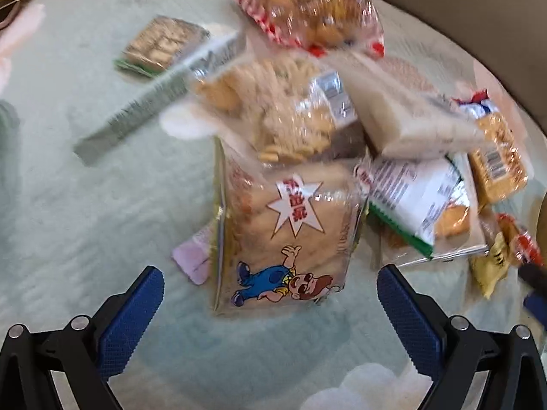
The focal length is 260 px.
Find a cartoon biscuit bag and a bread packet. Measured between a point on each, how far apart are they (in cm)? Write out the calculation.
Cartoon biscuit bag: pixel (285, 230), depth ≈ 10.7 cm
Bread packet: pixel (300, 8), depth ≈ 14.6 cm
Gap across the image ≈ 14.3 cm
Depth gap = 14.6 - 10.7 = 3.9 cm
Distance = √(gap across the image² + depth gap²) = √(14.3² + 3.9²) = 14.8 cm
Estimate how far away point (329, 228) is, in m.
0.11
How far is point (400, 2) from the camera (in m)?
0.22
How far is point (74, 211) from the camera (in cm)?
12.7
